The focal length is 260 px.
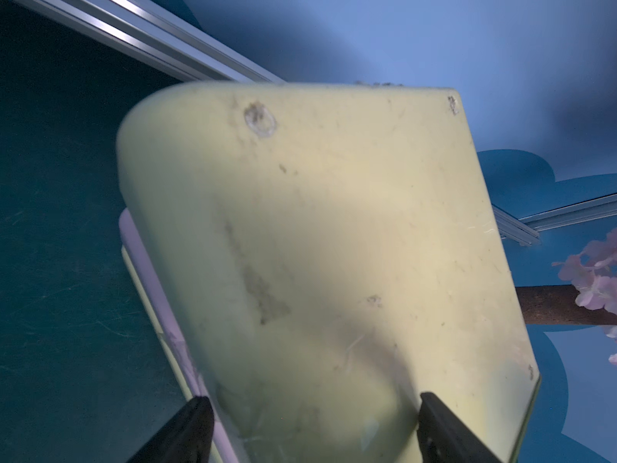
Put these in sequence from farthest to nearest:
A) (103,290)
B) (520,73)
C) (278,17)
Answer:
(520,73) → (278,17) → (103,290)

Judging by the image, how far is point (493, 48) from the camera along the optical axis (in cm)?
26.7

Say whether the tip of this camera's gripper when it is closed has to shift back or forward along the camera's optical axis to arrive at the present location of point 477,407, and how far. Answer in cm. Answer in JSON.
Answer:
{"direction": "forward", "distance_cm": 2.4}

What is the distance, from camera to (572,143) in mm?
398

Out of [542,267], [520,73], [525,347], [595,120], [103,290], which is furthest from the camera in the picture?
[542,267]

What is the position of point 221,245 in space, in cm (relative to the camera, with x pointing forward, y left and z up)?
(6.4, 2.1, -0.3)

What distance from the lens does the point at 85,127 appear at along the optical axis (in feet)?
0.79

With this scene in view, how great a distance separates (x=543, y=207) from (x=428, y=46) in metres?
0.58

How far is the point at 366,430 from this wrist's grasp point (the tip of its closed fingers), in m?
0.03

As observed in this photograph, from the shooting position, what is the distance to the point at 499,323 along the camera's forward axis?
0.15m

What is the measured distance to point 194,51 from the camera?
0.712 ft

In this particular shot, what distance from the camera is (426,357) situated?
0.10 meters

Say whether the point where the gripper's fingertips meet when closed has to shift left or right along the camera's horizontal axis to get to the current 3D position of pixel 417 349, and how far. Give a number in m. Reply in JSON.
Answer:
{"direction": "right", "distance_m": 0.038}

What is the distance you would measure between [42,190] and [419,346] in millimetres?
295

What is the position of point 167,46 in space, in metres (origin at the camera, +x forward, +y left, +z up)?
(0.207, 0.110, 0.135)

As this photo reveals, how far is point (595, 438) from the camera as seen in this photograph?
522 mm

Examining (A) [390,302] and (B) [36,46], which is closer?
(A) [390,302]

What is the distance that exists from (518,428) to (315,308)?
0.556ft

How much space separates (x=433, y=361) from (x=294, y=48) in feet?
0.98

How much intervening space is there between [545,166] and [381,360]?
580 mm

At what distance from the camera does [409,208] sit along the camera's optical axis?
10.7 cm

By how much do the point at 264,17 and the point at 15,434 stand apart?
14.70 inches

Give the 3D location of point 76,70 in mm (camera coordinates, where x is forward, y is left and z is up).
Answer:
(242, 209, 137)

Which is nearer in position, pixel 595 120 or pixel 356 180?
pixel 356 180

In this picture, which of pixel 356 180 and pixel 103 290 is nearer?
pixel 356 180

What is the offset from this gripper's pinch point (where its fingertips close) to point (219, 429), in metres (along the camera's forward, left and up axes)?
(0.004, 0.037, -0.019)

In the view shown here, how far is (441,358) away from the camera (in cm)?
10.4
